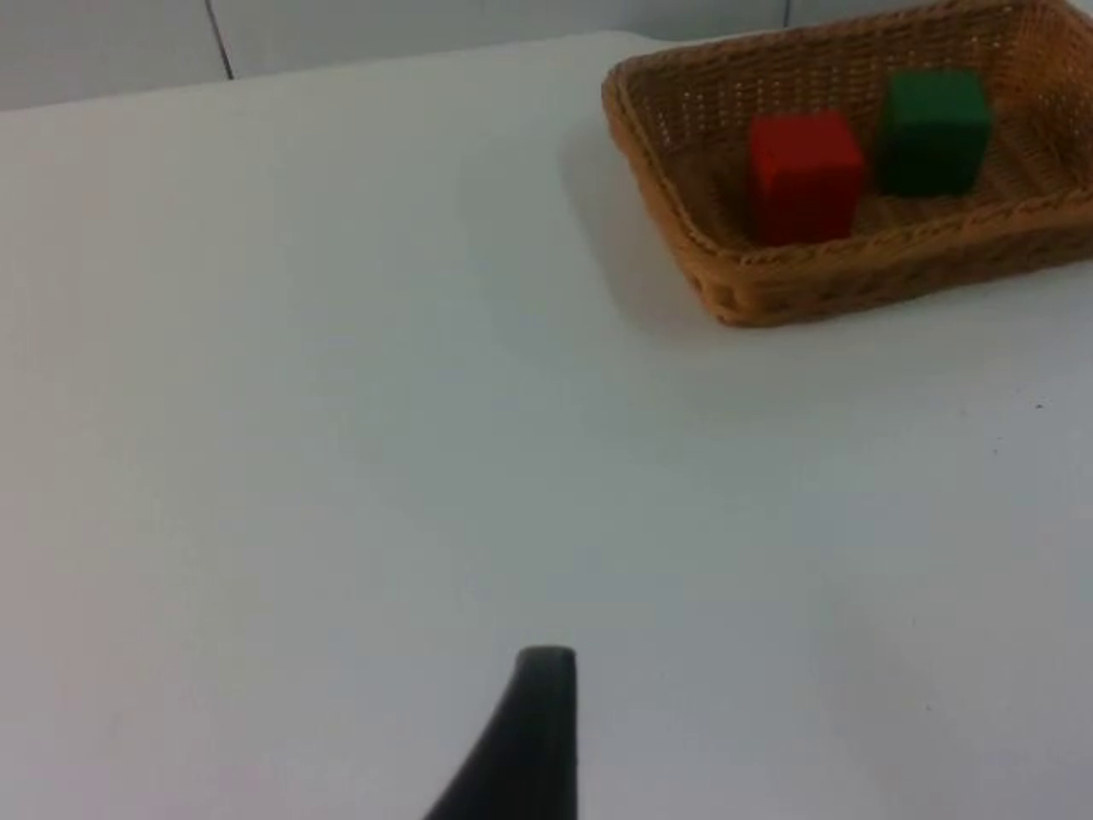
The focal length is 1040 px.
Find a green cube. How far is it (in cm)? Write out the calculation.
Location: (935, 118)
Edges: (934, 70), (934, 195)
Size in the image = 195 - 70 = 125 px
True size ~ 6.8 cm
Depth = focal length * true size / size in the image = 1040 * 6.8 / 125 = 56.6 cm
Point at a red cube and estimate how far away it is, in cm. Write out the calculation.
Location: (806, 163)
Edges: (749, 182), (865, 173)
Size in the image = sqrt((865 - 749)**2 + (182 - 173)**2) = 116 px
True size ~ 5.8 cm
Depth = focal length * true size / size in the image = 1040 * 5.8 / 116 = 52.0 cm
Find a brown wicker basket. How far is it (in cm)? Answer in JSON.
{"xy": [680, 106], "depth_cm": 61.5}
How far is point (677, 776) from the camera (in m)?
0.401
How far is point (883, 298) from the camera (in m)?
0.549
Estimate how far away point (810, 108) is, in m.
0.634
